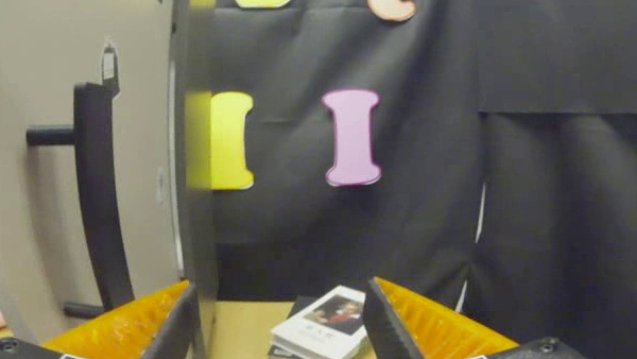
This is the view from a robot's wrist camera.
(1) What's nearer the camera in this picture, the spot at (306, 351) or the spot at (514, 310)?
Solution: Closer: the spot at (306, 351)
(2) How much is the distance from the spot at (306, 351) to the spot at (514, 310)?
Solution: approx 0.604 meters
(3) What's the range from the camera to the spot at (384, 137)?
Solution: About 0.861 meters from the camera.
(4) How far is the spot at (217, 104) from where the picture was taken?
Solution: 0.776 meters or so.
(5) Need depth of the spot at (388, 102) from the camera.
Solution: The depth is 0.844 meters.
